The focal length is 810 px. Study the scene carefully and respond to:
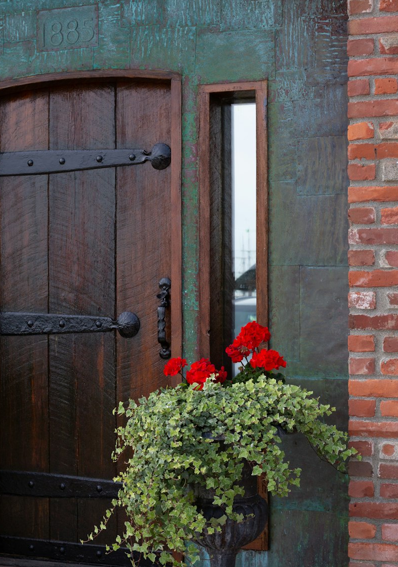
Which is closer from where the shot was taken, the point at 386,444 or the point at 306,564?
the point at 386,444

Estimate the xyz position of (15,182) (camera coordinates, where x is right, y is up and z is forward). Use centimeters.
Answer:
(-85, 47, 377)

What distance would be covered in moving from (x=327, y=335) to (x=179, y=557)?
1136mm

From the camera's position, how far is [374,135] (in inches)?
108

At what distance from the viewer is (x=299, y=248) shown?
3.28 metres

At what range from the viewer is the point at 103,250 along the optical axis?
3.62 m

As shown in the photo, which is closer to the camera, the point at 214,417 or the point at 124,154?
the point at 214,417

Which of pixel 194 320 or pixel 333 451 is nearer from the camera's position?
pixel 333 451

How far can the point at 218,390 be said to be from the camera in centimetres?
281

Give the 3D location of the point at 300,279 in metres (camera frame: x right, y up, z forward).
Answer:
(0.41, 0.02, 3.27)

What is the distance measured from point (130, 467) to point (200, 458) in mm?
546

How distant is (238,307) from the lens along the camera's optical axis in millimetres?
3490

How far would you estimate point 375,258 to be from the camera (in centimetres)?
274

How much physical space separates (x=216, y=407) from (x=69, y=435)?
3.93ft

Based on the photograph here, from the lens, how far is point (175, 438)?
267 cm

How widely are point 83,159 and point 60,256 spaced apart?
452 mm

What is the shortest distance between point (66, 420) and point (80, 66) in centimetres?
158

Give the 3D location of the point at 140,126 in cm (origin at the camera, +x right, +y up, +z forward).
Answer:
(-26, 69, 356)

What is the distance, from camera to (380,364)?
274 cm

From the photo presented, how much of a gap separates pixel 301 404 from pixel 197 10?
1.74 m

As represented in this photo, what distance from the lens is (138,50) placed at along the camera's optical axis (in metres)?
3.49
